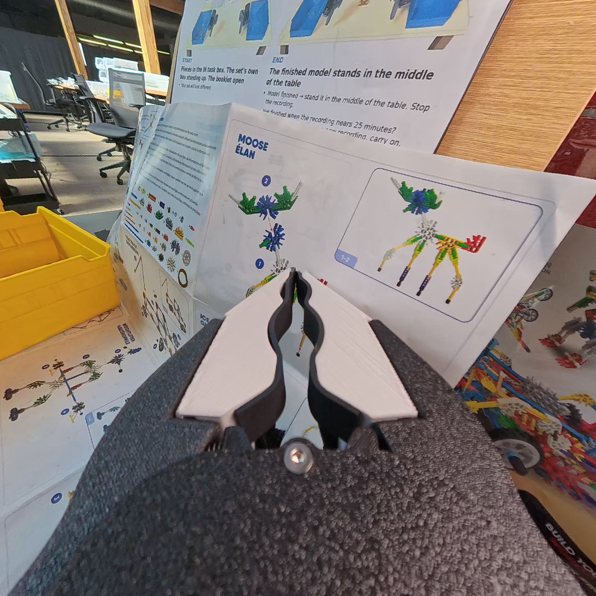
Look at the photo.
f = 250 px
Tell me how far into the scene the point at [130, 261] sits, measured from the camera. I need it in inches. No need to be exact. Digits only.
13
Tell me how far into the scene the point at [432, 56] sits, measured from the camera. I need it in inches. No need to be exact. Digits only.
5
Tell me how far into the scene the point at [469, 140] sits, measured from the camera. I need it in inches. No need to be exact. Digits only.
5
